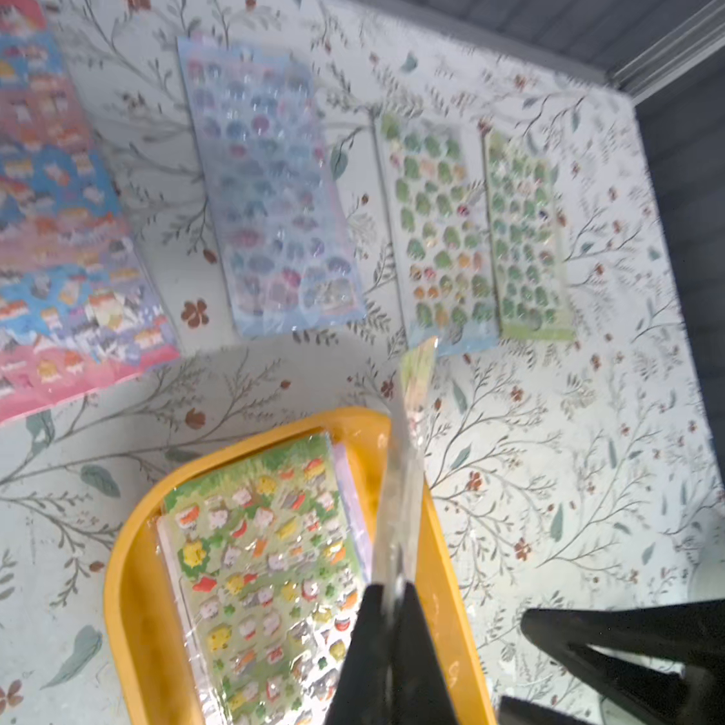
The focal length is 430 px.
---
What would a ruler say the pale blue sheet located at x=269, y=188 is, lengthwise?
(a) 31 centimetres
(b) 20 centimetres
b
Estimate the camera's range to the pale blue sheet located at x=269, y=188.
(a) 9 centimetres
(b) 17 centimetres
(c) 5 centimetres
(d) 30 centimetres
d
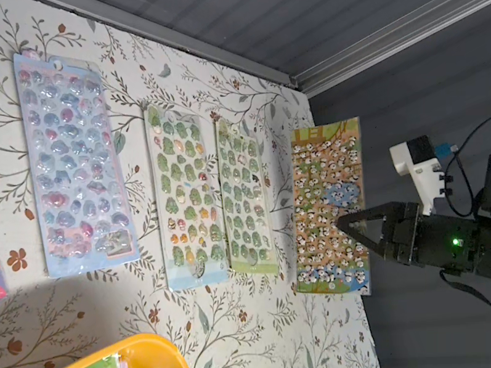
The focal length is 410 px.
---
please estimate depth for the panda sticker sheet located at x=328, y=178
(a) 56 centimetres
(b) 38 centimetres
a
